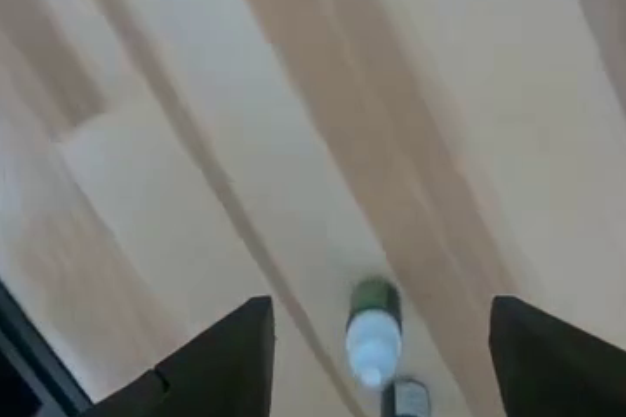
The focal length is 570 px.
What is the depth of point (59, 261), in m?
0.222
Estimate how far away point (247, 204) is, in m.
0.206
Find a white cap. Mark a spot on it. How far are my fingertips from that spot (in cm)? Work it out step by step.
Where the fingertips would meet: pixel (383, 316), depth: about 10.9 cm
White cap: pixel (374, 339), depth: about 17.7 cm
Forward = object depth - fingertip depth = 17.7 - 10.9 = 6.8 cm
Right of the fingertips: about 0.4 cm
Down from the fingertips: about 1.9 cm
Total distance = sqrt(forward^2 + right^2 + down^2) = sqrt(6.8^2 + 0.4^2 + 1.9^2) = 7.1 cm
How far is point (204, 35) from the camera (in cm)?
18.8
